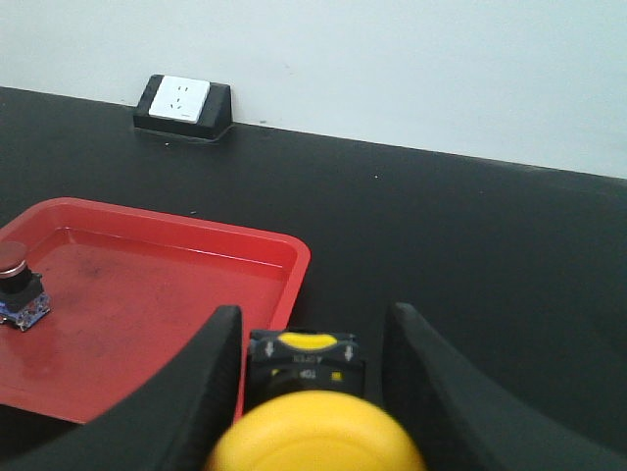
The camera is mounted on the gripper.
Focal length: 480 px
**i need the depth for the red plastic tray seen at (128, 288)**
approximately 50.6 cm

